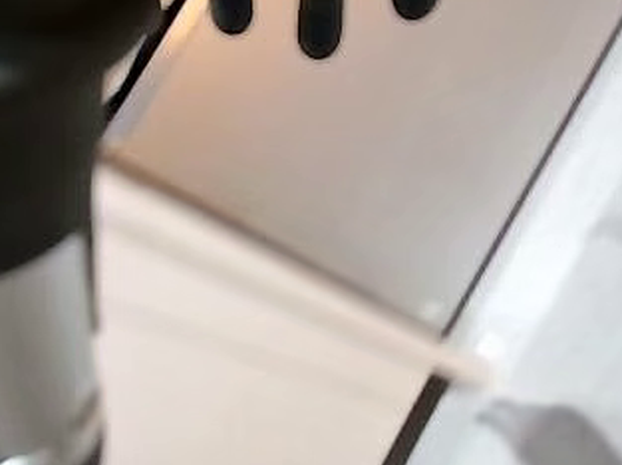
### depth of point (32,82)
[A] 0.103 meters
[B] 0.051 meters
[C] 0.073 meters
[B]

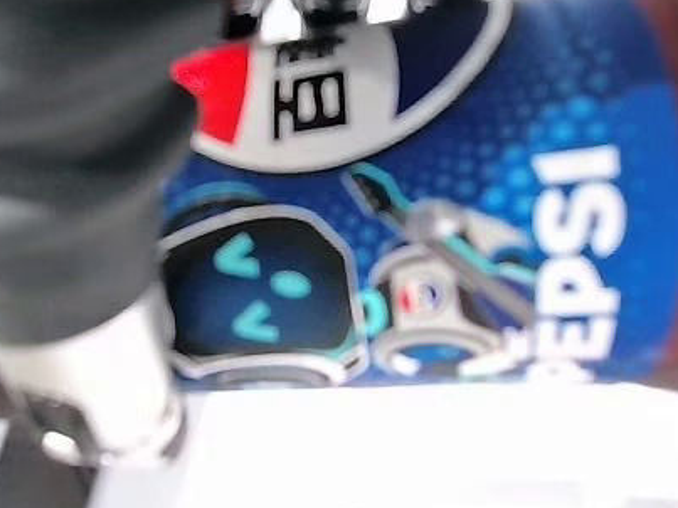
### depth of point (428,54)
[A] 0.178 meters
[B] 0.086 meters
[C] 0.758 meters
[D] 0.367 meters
[B]

